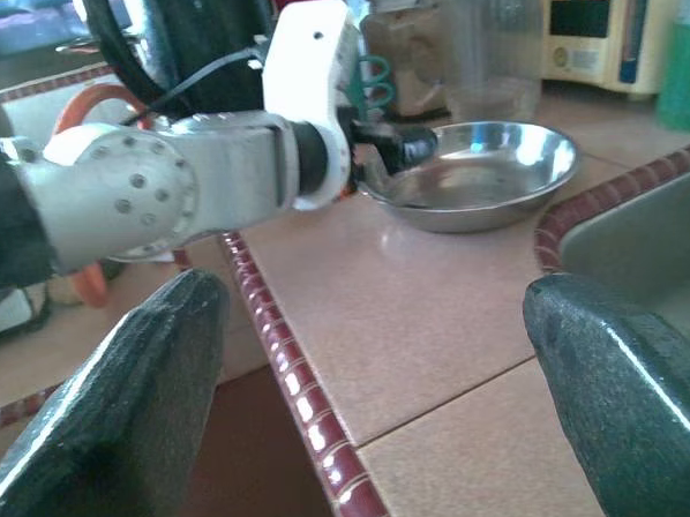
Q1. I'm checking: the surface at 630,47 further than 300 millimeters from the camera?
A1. Yes.

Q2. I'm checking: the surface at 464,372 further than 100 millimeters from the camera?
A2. Yes.

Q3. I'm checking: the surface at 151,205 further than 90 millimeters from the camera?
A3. Yes.

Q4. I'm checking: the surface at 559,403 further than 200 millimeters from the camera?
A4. No.

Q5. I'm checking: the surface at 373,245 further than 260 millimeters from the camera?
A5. Yes.

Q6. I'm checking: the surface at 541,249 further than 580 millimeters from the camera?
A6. No.

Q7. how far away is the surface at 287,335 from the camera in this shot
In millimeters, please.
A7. 277 millimeters.

